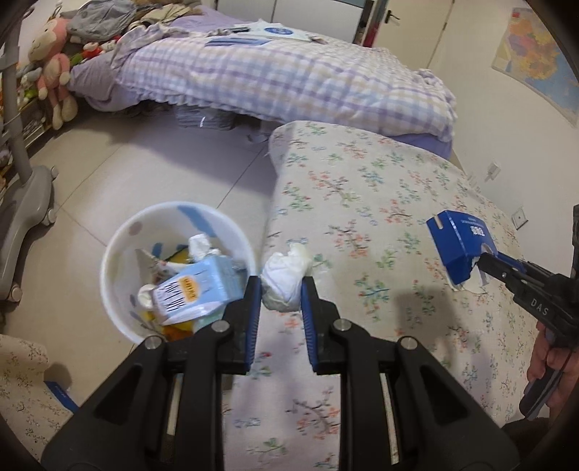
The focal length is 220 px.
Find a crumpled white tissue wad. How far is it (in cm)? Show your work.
Location: (286, 281)
Edges: (261, 270), (302, 281)
Apparent span = sqrt((302 - 261)^2 + (281 - 270)^2) = 42 px
True span ≈ 2.3 cm
Depth = focal length * true span / apparent span = 220 * 2.3 / 42 = 12.0 cm
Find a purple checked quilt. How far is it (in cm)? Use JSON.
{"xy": [290, 73], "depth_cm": 45.5}
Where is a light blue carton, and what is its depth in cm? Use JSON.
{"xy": [195, 290], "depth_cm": 21.7}
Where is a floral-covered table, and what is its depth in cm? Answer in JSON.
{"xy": [380, 203], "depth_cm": 30.9}
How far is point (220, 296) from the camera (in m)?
0.204
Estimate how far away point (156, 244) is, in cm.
29.7
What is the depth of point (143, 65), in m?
0.508
